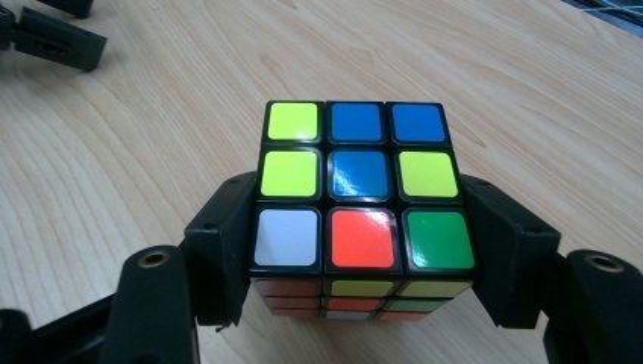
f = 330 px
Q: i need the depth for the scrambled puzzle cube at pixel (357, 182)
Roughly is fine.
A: 8 cm
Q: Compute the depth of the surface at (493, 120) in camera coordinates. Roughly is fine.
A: 20 cm
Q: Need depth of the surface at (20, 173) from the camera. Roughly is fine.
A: 17 cm
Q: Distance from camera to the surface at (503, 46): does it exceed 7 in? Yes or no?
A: yes
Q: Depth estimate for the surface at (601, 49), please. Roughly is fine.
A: 24 cm
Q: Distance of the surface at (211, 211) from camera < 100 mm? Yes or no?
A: yes
